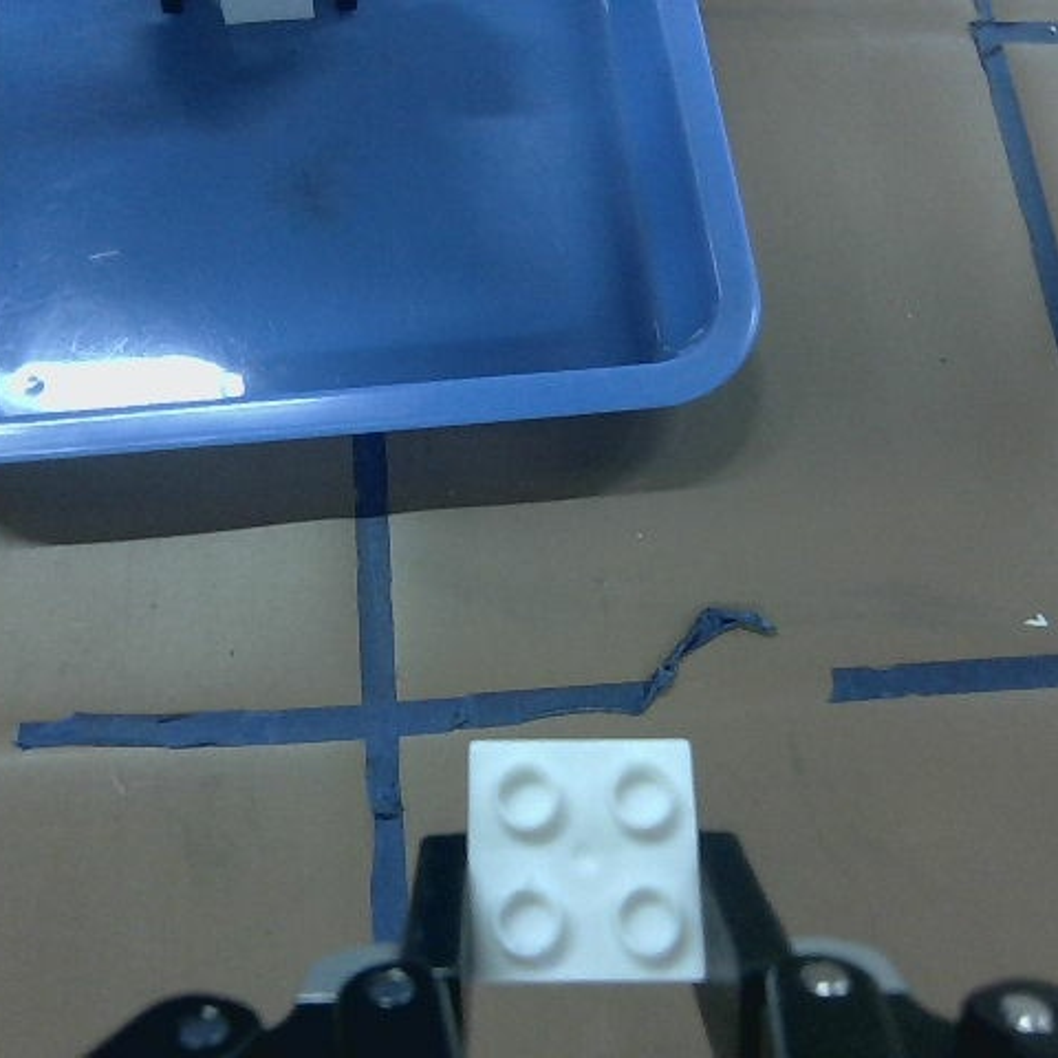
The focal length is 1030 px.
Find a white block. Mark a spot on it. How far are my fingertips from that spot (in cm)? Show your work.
Where the fingertips would meet: at (578, 898), depth: about 16.0 cm
White block: at (583, 827), depth: about 14.2 cm
Ahead = object depth - fingertip depth = 14.2 - 16.0 = -1.8 cm
Right of the fingertips: about -0.1 cm
Down from the fingertips: about -1.6 cm
Straight-line distance = sqrt(ahead^2 + right^2 + down^2) = sqrt((-1.8)^2 + (-0.1)^2 + (-1.6)^2) = 2.4 cm
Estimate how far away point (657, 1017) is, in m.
0.277
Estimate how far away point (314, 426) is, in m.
0.289
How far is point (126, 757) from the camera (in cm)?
29.0
